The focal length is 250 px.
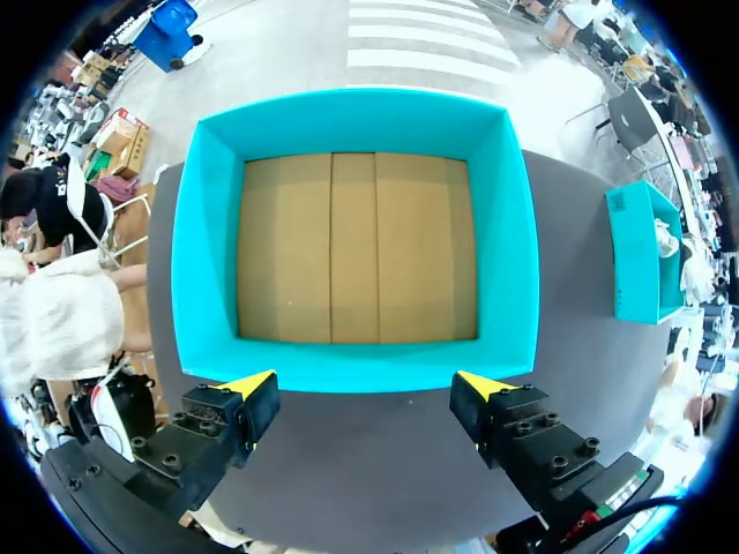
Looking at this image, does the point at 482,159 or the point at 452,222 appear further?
the point at 452,222

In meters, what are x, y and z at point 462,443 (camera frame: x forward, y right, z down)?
(0.340, 0.169, 0.285)

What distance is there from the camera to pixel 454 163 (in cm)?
33.1

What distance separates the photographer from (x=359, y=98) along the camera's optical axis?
0.210 m

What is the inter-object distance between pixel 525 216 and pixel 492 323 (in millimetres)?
149

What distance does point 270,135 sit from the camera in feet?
0.874

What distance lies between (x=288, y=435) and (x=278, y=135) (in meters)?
0.460

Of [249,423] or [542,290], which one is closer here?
[249,423]

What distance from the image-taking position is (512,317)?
0.240 metres

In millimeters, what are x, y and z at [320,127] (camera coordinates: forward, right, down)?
(262, -60, -198)

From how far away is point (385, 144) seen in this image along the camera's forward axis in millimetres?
309

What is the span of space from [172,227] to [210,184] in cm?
17.8

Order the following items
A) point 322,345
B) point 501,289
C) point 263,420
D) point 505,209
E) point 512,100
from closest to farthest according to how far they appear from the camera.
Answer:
point 263,420
point 505,209
point 501,289
point 322,345
point 512,100

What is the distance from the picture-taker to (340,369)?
23.5 cm

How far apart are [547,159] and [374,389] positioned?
19.98 inches

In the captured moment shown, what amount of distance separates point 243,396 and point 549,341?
0.462 metres

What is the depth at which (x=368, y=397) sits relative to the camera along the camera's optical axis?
338 millimetres

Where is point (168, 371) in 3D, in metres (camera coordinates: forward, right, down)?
(0.334, -0.388, 0.172)

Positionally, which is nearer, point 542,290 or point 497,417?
point 497,417

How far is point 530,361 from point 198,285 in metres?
0.375

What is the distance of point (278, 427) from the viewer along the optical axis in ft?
1.107

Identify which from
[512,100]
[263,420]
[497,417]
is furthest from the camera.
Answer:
[512,100]

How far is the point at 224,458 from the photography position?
0.051m
